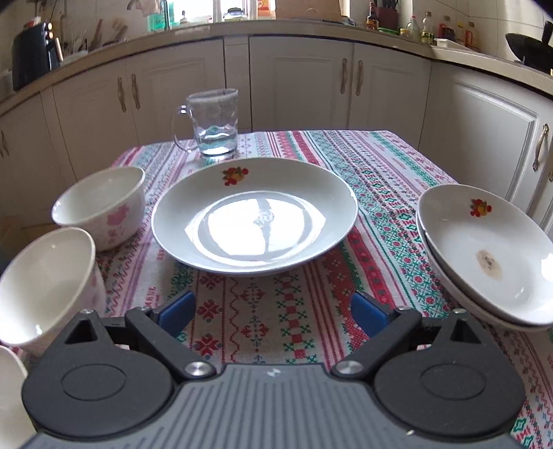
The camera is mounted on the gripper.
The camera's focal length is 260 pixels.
Q1. Is the point at 323,382 at a shallower depth than the point at 278,300?
A1. yes

Q2. What's the camera's distance to the point at 114,239 in mm? No need to be exact.
A2. 202

Q3. At what distance from the camera does the point at 175,352 appear in mm? No need to be exact.
A3. 64

Q4. Which sits in front relative to the camera, the point at 288,20 or the point at 365,177?
A4. point at 365,177

Q5. Judging from the image, how far is the point at 323,382 from the point at 288,20 in mm? No need to be exact.
A5. 935

Q6. What is the Euclidean distance between the point at 226,185 and the point at 114,239 in mm? No need to be exact.
A6. 136

Q7. What depth does the camera see the point at 226,185 at in mm? No need to be exact.
A7. 283

